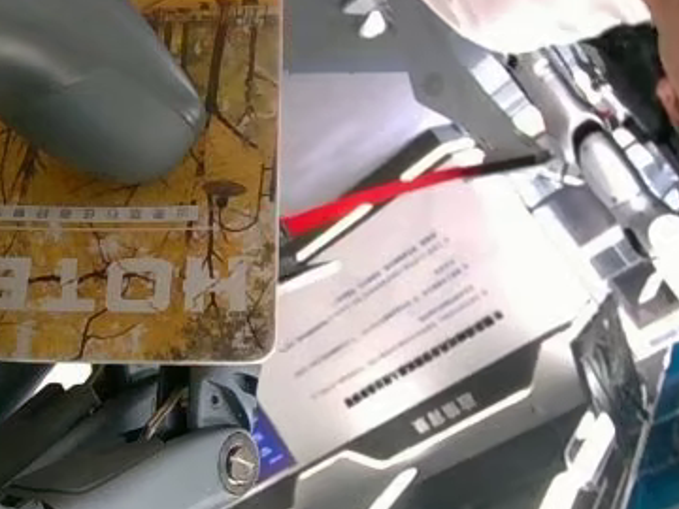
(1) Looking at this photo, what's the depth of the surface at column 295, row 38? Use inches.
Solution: about 141.8 in
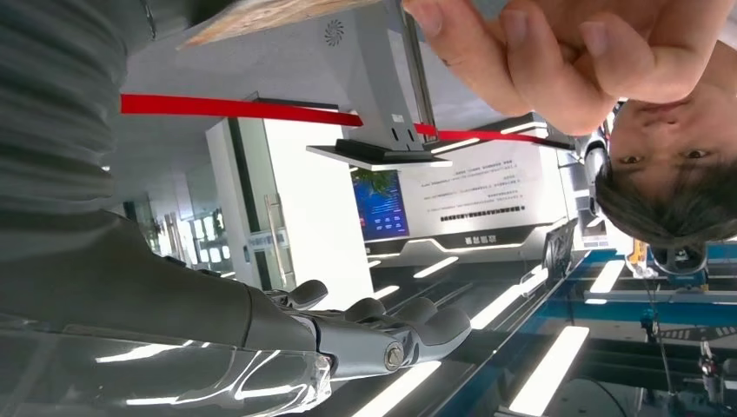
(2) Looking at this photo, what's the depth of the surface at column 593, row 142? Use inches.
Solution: about 60.7 in
